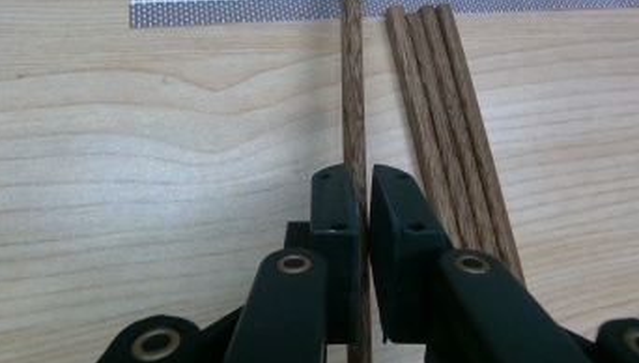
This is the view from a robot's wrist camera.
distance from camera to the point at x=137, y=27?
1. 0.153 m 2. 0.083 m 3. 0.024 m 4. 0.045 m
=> 1
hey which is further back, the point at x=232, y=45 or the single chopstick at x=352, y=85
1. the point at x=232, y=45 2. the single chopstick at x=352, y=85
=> 1
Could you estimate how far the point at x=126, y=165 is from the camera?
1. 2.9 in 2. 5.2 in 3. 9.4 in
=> 2
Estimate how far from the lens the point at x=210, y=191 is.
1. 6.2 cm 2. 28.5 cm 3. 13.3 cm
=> 3
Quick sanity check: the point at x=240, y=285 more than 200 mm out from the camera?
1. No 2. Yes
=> 1
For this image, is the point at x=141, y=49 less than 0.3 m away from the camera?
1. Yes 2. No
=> 1
